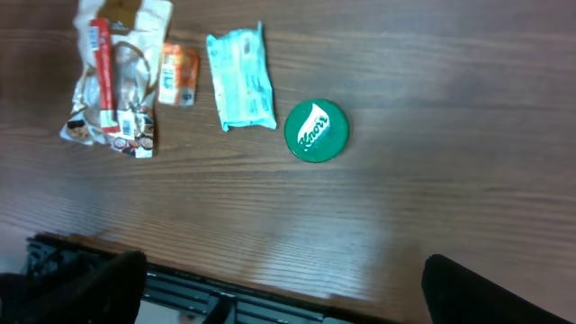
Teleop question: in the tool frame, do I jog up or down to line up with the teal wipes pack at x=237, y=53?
up

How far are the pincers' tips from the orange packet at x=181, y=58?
34 centimeters

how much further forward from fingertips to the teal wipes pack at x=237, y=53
32 centimeters

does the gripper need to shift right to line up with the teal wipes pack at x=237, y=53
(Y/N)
N

